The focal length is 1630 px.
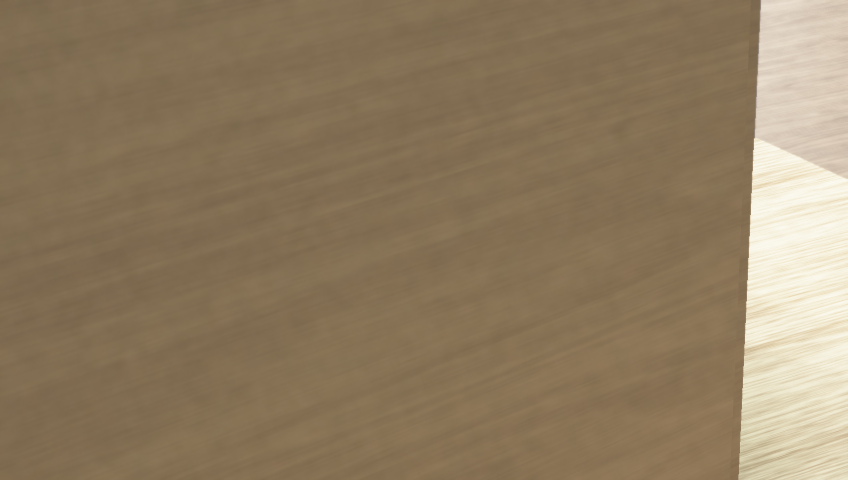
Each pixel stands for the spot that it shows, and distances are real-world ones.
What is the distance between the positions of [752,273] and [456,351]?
0.374 m

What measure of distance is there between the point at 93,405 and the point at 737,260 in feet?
0.620

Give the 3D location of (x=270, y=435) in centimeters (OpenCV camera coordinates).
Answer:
(-3.3, 4.2, 35.2)

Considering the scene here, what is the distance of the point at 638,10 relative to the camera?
0.384 metres

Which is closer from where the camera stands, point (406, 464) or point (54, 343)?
point (54, 343)

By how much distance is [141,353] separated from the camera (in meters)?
0.325

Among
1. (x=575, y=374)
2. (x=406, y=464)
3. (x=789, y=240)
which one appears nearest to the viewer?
(x=406, y=464)

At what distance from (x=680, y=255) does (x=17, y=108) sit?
0.190m

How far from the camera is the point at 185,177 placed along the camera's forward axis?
1.048ft

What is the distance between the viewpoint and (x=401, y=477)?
0.381 meters

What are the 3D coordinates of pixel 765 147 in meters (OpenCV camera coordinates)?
(0.184, -0.050, 0.876)

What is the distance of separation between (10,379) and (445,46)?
0.115 metres

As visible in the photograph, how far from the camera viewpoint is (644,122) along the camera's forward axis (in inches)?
15.60

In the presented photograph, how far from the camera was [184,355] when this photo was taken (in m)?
0.332

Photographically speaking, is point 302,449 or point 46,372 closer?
point 46,372

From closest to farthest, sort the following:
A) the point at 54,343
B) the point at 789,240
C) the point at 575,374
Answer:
the point at 54,343 → the point at 575,374 → the point at 789,240

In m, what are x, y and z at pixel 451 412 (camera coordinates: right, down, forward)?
(0.007, 0.041, 0.384)

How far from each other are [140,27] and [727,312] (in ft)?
0.655

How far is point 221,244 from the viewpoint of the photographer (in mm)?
329

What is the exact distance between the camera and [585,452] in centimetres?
41.9

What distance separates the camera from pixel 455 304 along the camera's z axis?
375 mm

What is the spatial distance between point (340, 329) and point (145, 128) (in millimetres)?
70

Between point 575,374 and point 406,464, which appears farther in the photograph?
point 575,374
